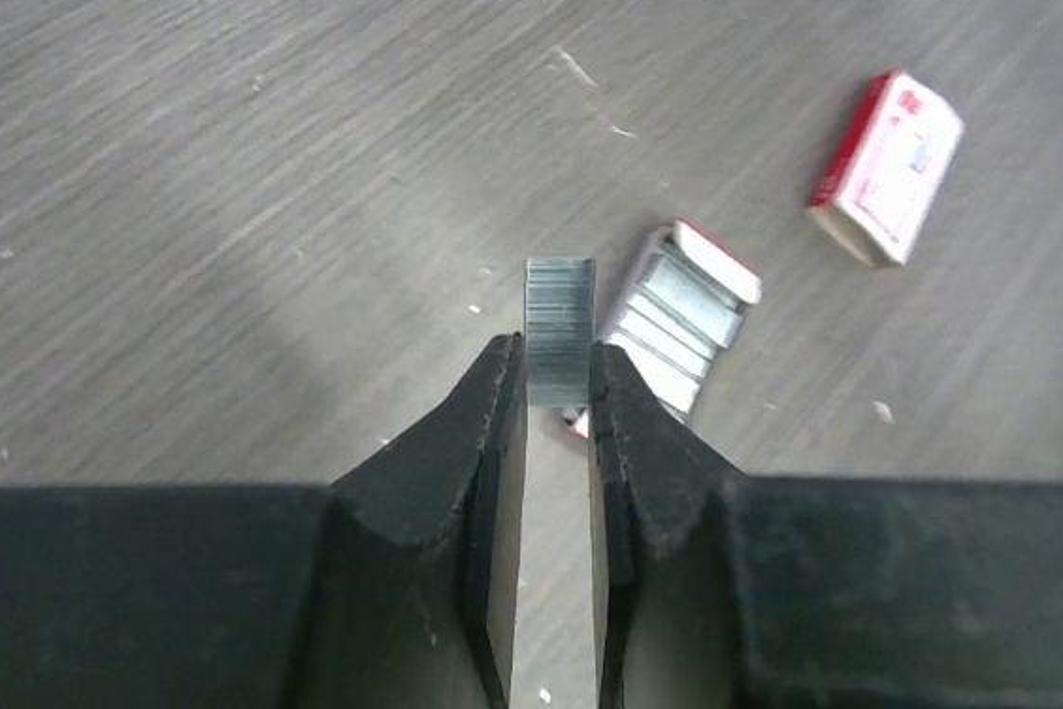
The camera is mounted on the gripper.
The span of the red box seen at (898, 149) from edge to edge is 0.042 metres.
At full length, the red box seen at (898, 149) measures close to 0.071 metres.
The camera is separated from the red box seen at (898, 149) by 0.299 metres.
